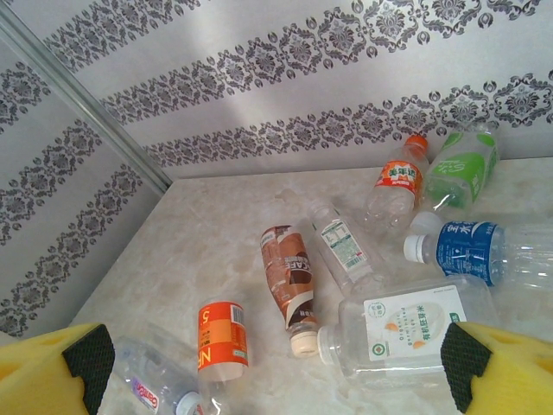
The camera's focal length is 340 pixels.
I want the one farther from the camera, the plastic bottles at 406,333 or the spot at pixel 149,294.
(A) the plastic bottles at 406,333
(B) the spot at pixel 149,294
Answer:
(B) the spot at pixel 149,294
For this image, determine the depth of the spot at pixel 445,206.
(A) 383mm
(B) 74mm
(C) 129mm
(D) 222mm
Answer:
(A) 383mm
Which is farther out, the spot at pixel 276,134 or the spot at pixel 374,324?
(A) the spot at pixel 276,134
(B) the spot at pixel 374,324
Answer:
(A) the spot at pixel 276,134
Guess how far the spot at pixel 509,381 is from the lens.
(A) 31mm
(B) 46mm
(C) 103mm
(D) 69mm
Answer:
(D) 69mm
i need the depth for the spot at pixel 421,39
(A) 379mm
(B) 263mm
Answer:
(A) 379mm
